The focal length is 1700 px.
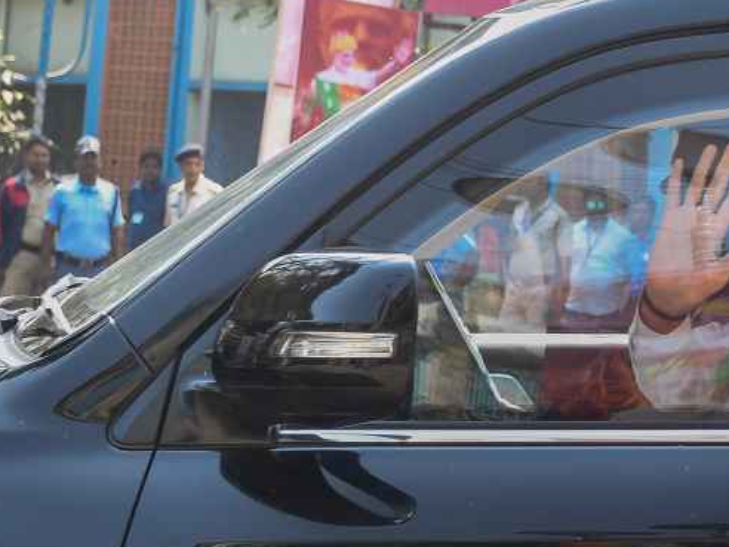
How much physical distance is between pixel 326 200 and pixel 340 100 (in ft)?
34.2

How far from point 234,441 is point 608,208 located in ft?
1.74

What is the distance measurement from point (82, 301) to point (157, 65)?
2390cm

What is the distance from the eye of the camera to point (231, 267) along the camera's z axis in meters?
2.02

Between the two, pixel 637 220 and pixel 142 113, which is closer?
pixel 637 220

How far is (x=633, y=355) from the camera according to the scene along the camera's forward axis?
6.71 ft

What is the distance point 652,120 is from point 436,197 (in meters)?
0.28

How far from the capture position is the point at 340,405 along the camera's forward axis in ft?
6.32

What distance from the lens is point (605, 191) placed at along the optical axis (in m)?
2.04

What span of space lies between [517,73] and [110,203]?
31.2 feet

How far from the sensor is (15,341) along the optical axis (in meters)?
2.43

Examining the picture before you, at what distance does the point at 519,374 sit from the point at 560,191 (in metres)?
0.22

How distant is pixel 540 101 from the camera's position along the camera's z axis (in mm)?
2022

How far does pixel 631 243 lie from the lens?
2.07 metres

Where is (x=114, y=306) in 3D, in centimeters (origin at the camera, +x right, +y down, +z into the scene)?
(-30, 4, 208)

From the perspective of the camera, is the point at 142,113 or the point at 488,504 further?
the point at 142,113

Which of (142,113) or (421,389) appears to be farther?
(142,113)

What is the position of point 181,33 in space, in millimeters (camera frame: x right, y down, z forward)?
(-2710, -3563, 25475)

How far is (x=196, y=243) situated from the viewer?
207cm

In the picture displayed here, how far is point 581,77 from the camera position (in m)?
2.02

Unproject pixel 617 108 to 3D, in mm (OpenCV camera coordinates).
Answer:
(302, -197, 2023)
